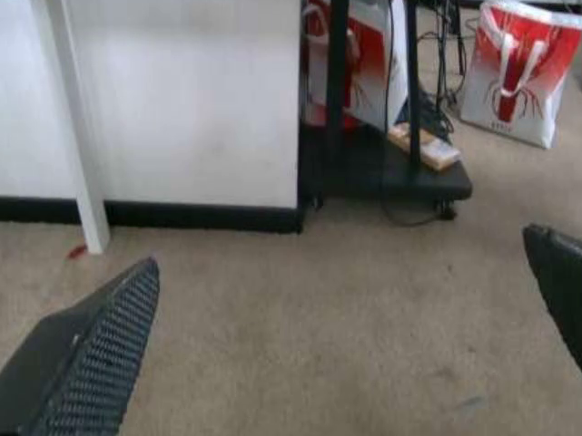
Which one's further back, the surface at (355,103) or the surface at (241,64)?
The surface at (355,103)
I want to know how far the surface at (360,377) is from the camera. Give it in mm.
Around 741 mm
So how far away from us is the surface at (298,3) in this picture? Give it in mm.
Around 827 mm
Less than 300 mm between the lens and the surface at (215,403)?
No
